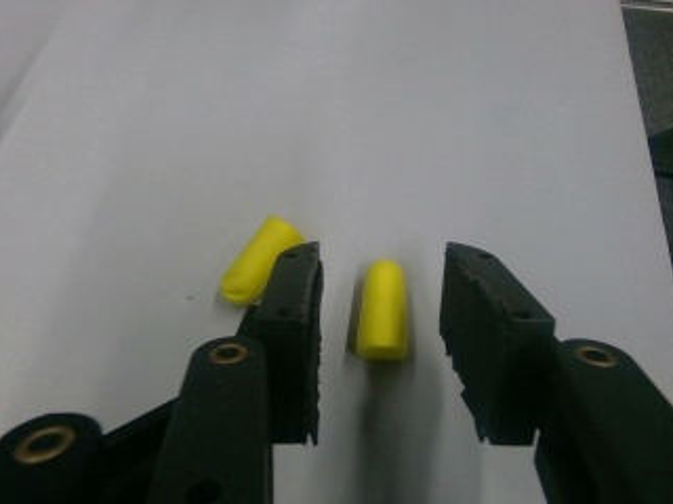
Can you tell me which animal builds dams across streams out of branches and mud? The beaver
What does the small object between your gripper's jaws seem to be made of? It seems to be made of soft foam.
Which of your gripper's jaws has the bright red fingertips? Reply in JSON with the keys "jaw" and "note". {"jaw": null, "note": "Neither jaw has red fingertips; both are black or very dark."}
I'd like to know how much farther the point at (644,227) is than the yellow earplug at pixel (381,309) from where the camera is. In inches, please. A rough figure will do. 1 inch
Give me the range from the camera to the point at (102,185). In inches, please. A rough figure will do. 6 inches
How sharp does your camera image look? Slightly soft and a bit grainy
